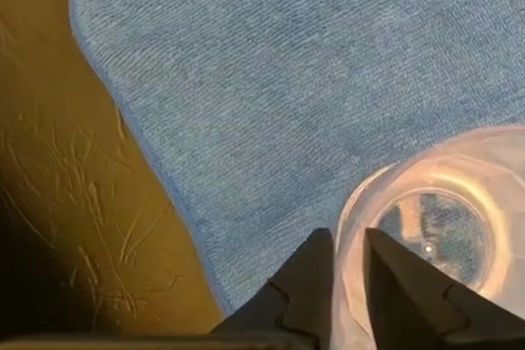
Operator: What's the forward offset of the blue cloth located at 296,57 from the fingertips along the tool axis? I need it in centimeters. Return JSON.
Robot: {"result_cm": 5.5}
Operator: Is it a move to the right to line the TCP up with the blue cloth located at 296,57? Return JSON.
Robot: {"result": false}
